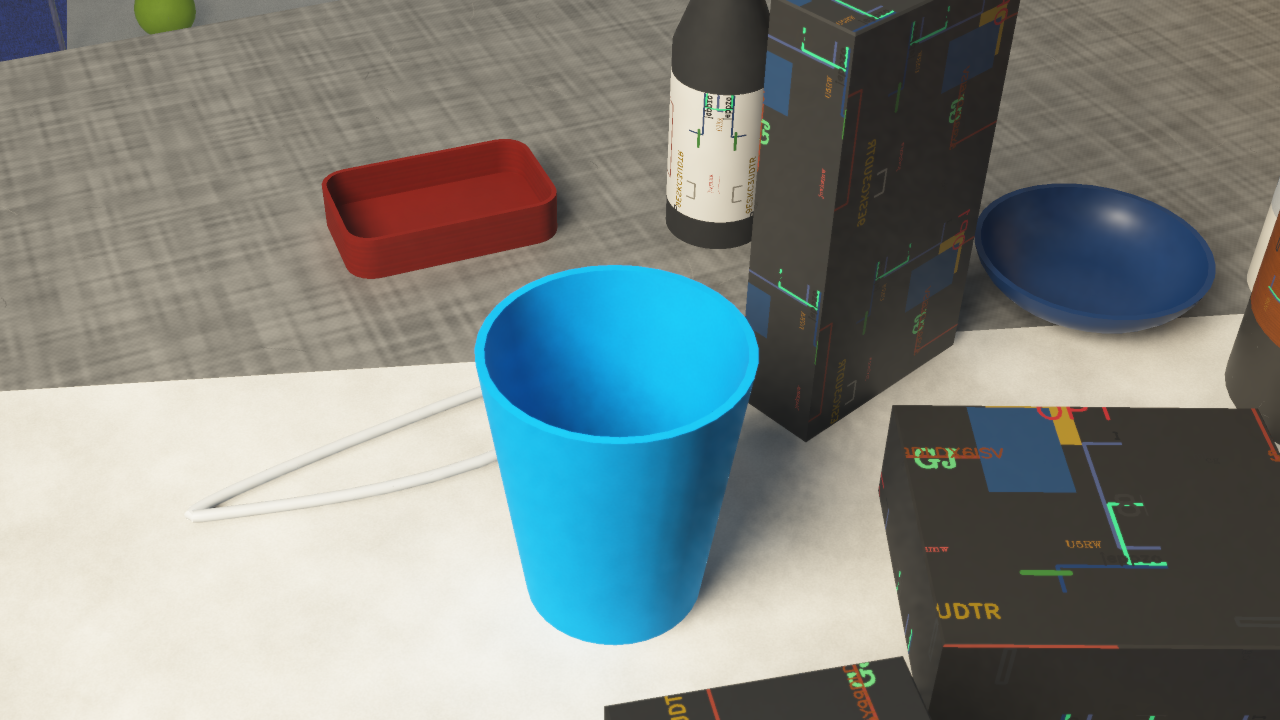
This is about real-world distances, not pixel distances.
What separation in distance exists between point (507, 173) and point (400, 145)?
63 mm

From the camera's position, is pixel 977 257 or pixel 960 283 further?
pixel 977 257

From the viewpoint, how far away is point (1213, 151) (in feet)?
2.557

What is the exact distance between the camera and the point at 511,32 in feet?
2.835

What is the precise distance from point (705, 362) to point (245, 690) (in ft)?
0.613

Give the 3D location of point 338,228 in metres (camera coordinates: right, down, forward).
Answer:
(-0.135, -0.059, 0.680)

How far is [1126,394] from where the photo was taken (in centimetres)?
62.8

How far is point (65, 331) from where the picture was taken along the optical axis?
2.121 ft

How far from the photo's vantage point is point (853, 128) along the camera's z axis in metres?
0.513

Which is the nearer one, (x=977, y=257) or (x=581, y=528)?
(x=581, y=528)

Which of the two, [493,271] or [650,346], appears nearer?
[650,346]

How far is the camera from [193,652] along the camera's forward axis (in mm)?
513

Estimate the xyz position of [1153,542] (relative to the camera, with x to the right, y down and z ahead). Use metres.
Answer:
(0.169, 0.060, 0.500)

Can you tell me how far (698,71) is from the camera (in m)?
0.649

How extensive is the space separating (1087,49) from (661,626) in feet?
1.641

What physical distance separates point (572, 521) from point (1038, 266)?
1.019ft

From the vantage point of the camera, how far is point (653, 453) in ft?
1.469
